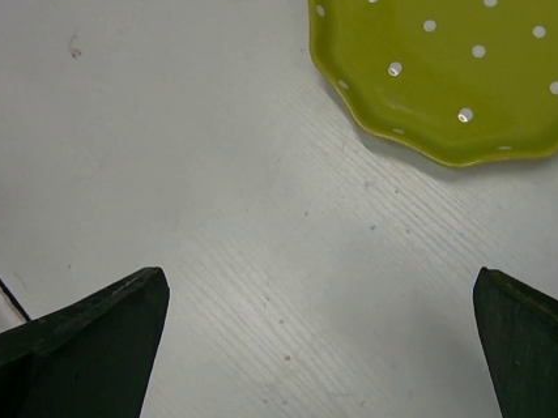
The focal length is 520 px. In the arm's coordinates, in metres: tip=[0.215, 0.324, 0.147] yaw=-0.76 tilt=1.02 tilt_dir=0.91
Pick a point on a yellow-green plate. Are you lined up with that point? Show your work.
Yellow-green plate: at (492, 21)
Spot straight below the gripper: (363, 284)
Gap right in the image: about 0.075 m
Gap up in the image: about 0.146 m
Image right, in the arm's axes = (cos(yaw), sin(yaw)) = (cos(-0.76), sin(-0.76)) = (0.725, -0.689)
Image up, in the arm's axes = (-sin(yaw), cos(yaw)) = (0.689, 0.725)
Move = gap right * image right + gap up * image up = 0.075 * (0.725, -0.689) + 0.146 * (0.689, 0.725) = (0.155, 0.054) m
New position = tip + move = (0.215, 0.324) + (0.155, 0.054) = (0.370, 0.378) m
Length of the move = sqrt(0.155^2 + 0.054^2) = 0.164 m
Lined up (within 0.02 m)? 0.164 >= 0.02, so no
